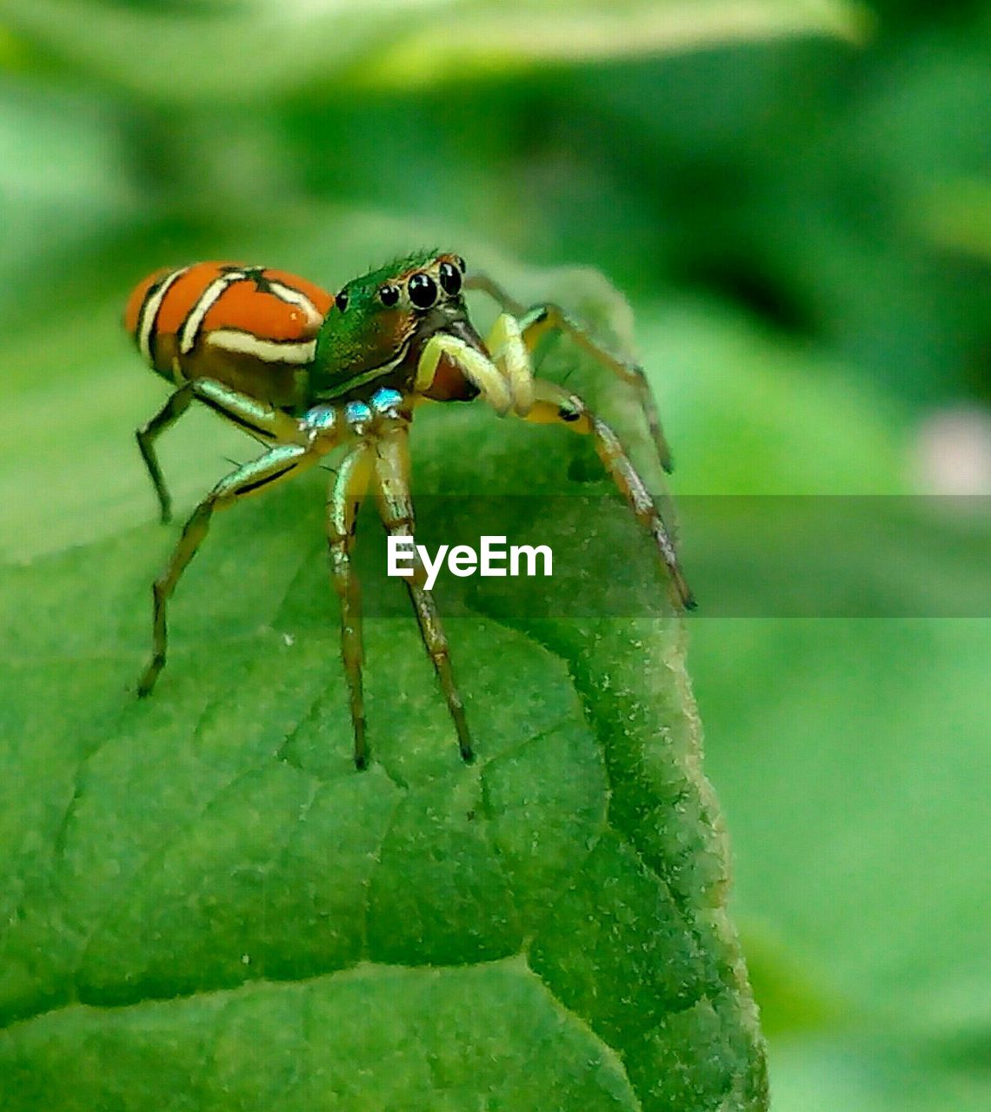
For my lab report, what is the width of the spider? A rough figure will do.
10 millimetres.
